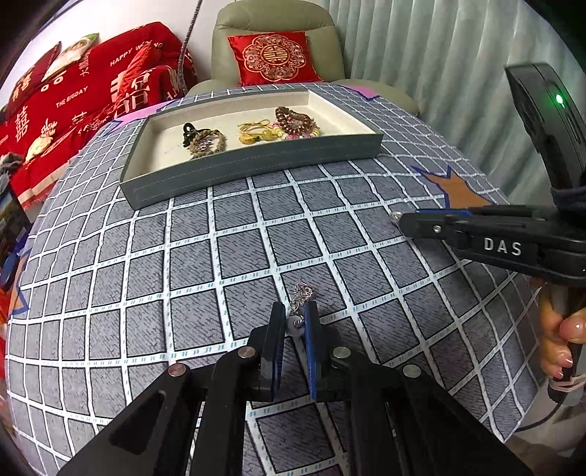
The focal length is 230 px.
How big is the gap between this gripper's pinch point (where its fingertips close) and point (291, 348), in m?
0.023

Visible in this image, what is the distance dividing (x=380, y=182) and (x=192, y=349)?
0.227 meters

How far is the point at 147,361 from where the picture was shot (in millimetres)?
107

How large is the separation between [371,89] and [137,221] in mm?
1057

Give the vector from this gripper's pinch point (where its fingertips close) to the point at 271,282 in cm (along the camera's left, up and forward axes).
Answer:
(1.5, 1.4, 1.8)

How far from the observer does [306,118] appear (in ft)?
0.849

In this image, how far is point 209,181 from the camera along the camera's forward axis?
7.75 inches

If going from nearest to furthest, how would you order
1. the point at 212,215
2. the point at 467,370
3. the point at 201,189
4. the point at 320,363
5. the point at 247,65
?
the point at 320,363 < the point at 467,370 < the point at 212,215 < the point at 201,189 < the point at 247,65

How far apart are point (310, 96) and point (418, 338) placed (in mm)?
407

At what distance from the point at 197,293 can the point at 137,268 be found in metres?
0.060

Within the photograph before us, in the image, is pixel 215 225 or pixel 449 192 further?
pixel 449 192

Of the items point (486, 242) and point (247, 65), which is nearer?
point (486, 242)

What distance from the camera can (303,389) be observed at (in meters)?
0.109

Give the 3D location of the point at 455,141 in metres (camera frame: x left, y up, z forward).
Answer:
(-0.635, 0.433, 0.654)

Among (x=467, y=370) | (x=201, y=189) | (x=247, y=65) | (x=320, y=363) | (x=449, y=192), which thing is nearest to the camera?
(x=320, y=363)

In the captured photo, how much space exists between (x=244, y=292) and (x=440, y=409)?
12.6 cm

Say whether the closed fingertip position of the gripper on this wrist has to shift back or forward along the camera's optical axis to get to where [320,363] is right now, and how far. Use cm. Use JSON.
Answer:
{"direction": "back", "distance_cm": 5.9}

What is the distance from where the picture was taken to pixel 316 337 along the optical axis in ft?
0.277

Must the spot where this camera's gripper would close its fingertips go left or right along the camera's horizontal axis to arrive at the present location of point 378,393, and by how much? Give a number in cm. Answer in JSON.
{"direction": "right", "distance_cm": 2.4}

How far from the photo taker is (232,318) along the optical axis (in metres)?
0.132

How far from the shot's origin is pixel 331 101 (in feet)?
0.989

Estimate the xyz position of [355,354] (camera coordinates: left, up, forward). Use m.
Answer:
(-0.021, -0.037, 0.072)

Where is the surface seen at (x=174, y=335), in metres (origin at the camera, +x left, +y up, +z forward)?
(0.076, -0.053, 0.120)

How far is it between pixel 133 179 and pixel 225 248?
4.33 inches

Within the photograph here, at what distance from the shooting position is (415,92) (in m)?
0.777

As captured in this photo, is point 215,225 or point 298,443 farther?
point 215,225

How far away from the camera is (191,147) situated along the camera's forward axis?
0.217 meters
